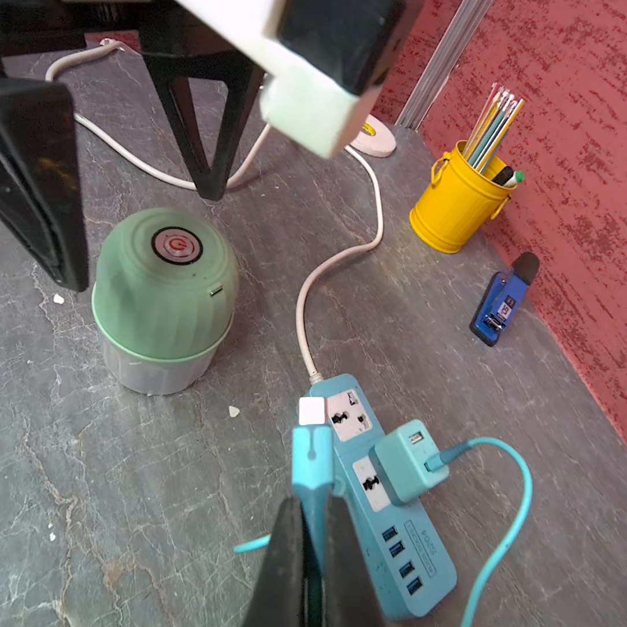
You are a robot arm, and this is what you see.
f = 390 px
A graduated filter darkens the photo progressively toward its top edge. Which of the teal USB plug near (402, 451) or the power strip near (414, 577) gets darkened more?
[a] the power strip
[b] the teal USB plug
b
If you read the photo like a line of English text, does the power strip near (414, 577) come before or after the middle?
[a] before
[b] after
b
